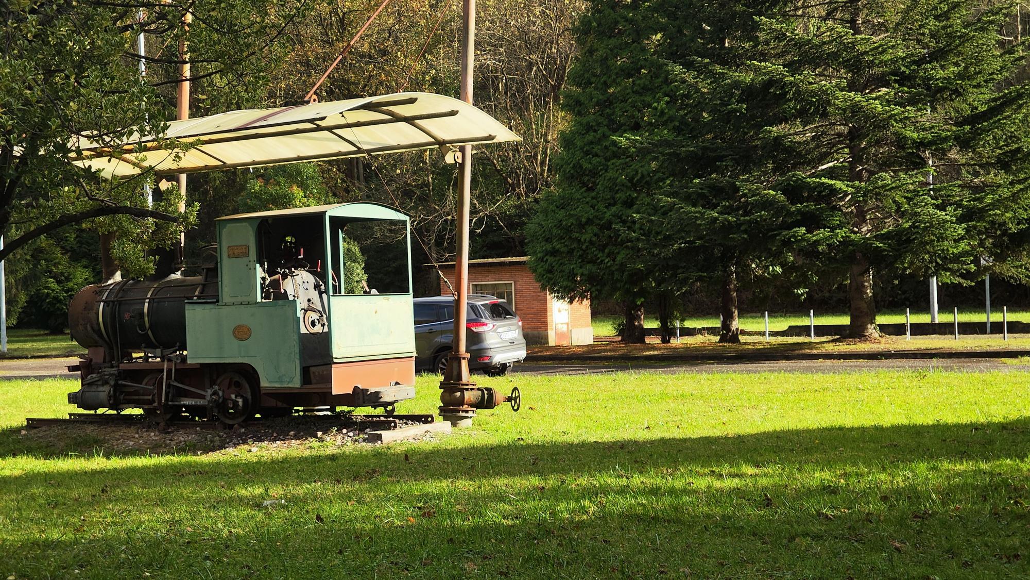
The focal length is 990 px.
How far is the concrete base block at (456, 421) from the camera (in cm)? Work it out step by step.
Opposite edges: (443, 420), (472, 423)
Physical size: about 36.9 cm
Size in pixels = sqrt((472 - 443)^2 + (423 - 420)^2) = 29 px
Depth = focal length * physical size / size in pixels = 990 * 36.9 / 29 = 1259.7 cm
